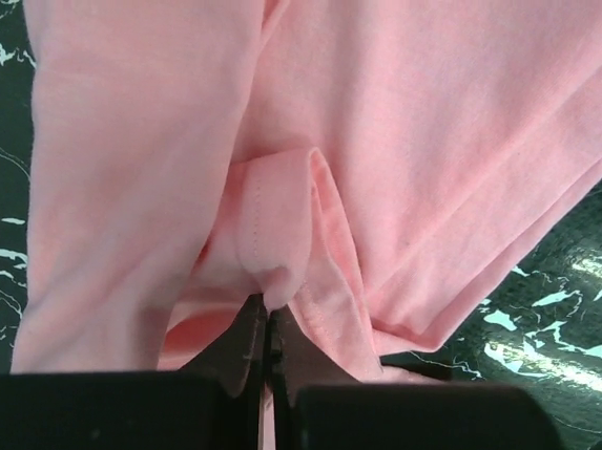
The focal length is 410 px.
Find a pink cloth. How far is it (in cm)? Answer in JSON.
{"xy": [356, 162], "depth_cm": 13.1}
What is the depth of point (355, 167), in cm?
13.2
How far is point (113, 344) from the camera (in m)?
0.137
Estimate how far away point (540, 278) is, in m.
0.154
